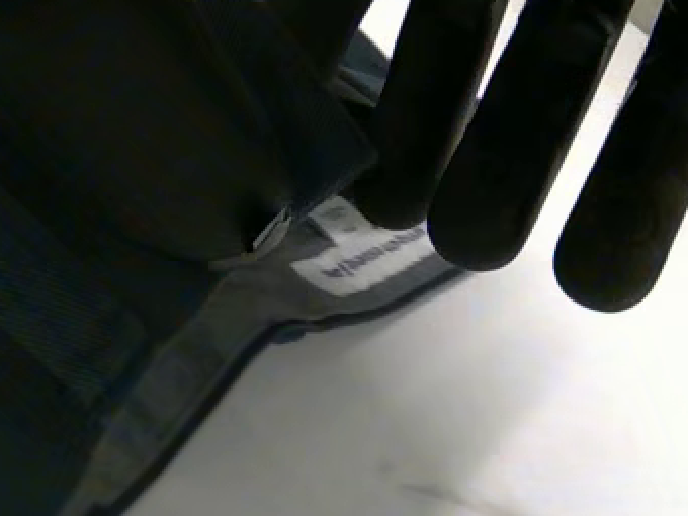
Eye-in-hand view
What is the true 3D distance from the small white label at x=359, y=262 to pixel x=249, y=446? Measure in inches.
Around 3.1 inches, point to point.
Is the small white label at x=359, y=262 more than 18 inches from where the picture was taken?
No
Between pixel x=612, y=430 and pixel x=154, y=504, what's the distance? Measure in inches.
About 5.8 inches.
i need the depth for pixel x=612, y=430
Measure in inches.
Roughly 9.7 inches.
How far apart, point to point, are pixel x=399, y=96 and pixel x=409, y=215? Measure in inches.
~0.8 inches
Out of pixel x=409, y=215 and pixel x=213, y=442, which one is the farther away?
Pixel x=213, y=442 is more distant.
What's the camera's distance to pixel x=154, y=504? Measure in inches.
Roughly 6.4 inches.
